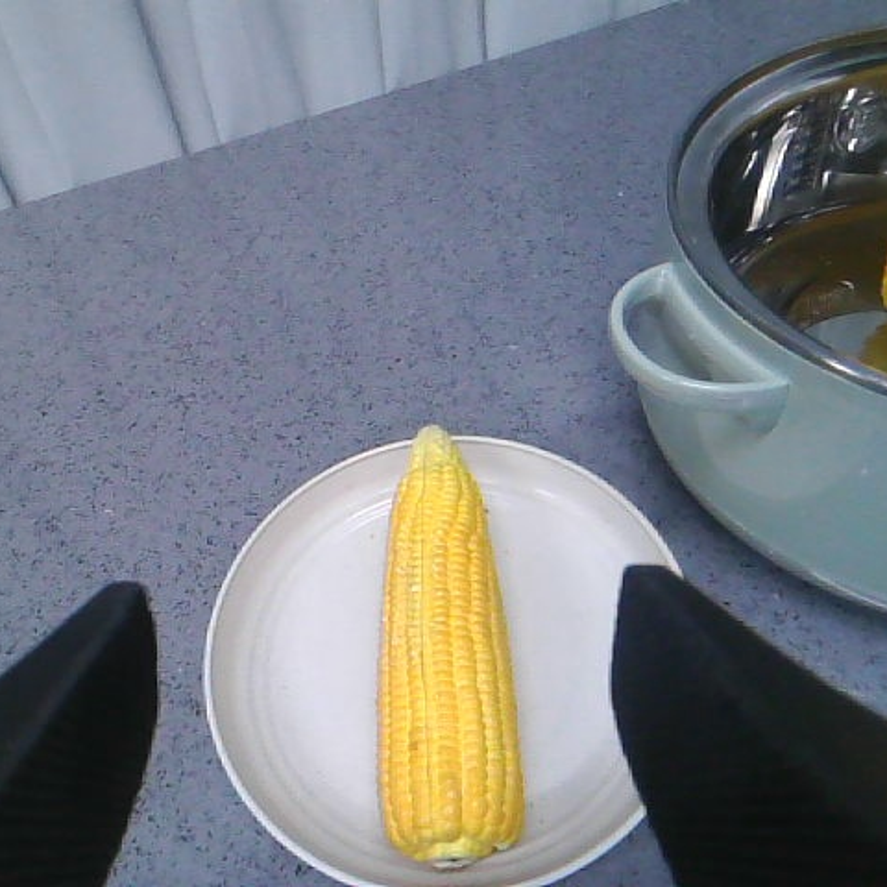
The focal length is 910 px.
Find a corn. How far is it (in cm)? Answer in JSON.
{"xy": [449, 765], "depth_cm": 31.0}
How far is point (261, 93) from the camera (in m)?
0.67
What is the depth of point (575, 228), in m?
0.57
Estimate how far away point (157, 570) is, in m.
0.44
